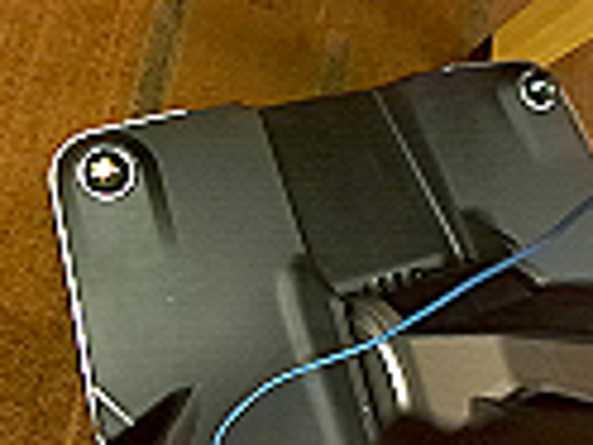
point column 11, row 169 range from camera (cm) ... 65.5
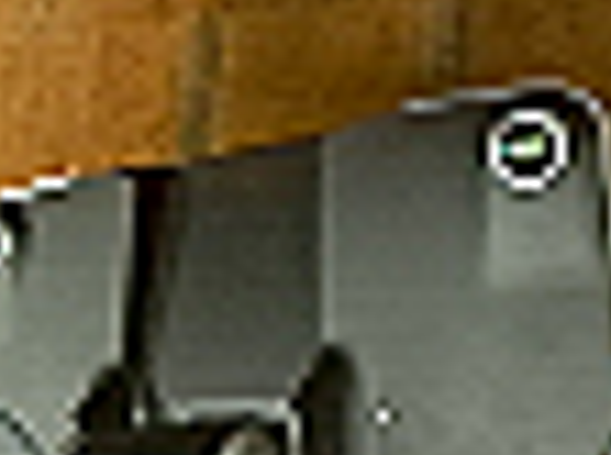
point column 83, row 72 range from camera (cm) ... 131.3
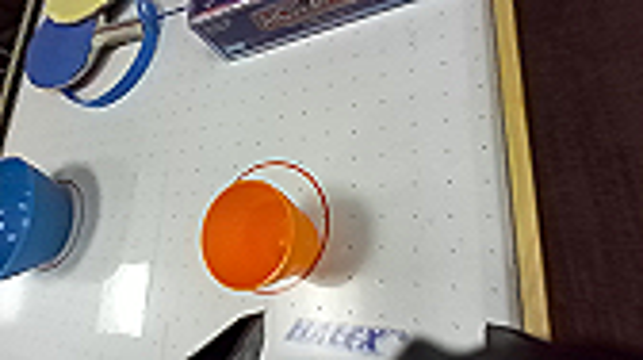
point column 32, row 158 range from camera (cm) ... 53.3
